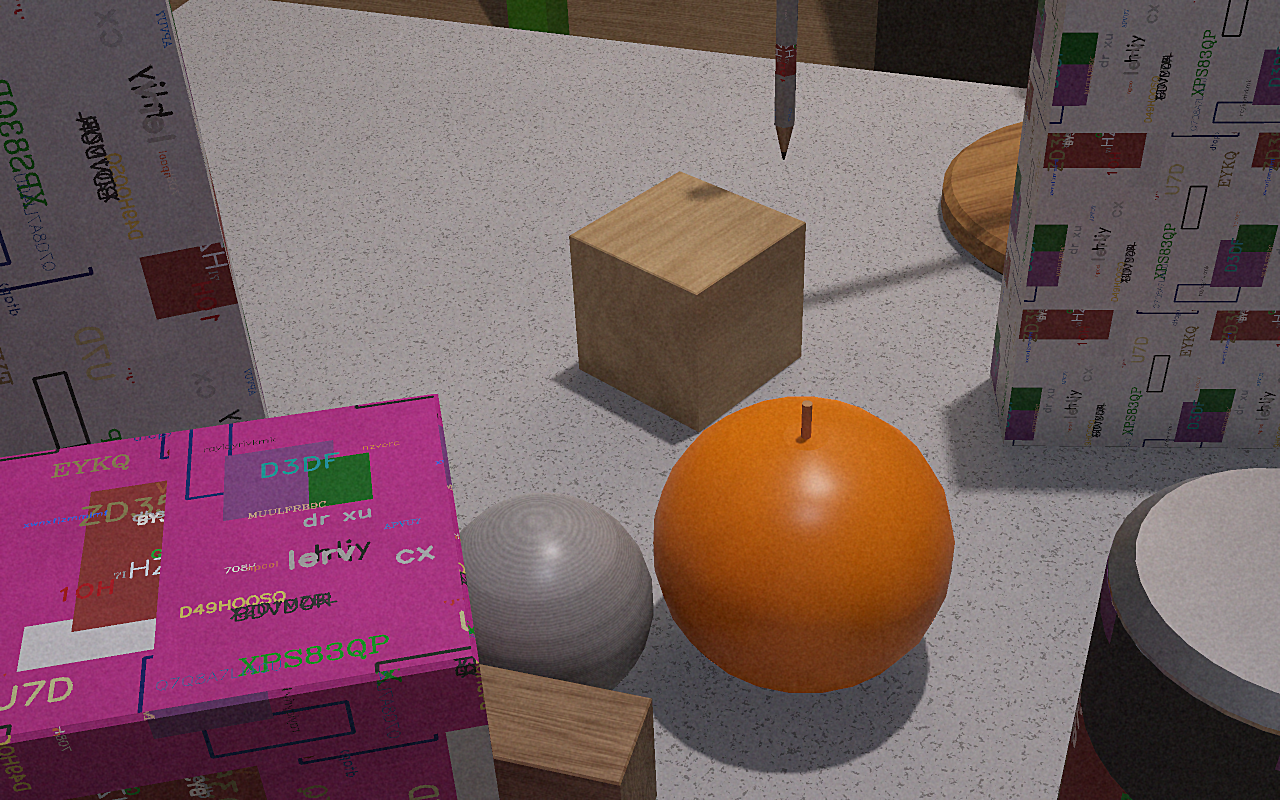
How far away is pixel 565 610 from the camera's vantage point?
0.363 m

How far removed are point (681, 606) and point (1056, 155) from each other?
162 millimetres

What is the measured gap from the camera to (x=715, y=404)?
48.9 centimetres

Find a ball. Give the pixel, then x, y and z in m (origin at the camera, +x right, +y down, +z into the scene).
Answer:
(557, 590), at (-0.020, 0.046, 0.363)

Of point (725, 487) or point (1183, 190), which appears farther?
point (1183, 190)

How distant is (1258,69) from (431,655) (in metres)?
0.292

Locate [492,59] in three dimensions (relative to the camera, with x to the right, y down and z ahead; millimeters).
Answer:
(-70, -162, 718)

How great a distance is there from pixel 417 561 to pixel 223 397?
0.651 feet

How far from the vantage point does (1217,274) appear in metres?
0.433

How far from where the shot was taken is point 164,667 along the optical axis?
21.2 cm

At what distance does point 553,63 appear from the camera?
712 mm

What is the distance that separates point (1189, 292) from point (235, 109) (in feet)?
1.431

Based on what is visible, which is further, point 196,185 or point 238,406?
point 238,406

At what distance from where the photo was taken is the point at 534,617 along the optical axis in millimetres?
362

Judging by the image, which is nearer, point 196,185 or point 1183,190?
point 196,185

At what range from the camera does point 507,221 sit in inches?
23.57

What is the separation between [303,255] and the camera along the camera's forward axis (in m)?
0.584

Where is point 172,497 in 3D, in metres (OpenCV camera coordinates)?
(-0.075, 0.016, 0.241)
